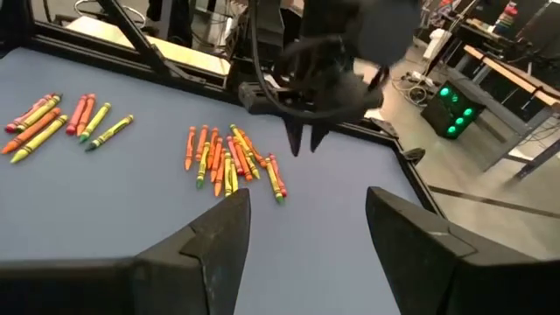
Which way does the orange crayon at 205,127 slide in the picture if it's pulled away from the red crayon at 22,117, right or left? right
If the red crayon at 22,117 tows the orange crayon at 205,127 behind it, which way is the pair heading in the image, left or right? left
